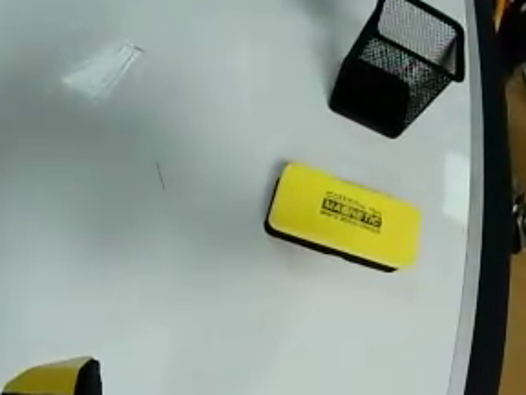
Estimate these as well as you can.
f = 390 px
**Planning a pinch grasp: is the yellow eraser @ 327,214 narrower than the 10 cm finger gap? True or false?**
True.

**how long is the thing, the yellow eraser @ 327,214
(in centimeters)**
It's about 11.0 cm long.

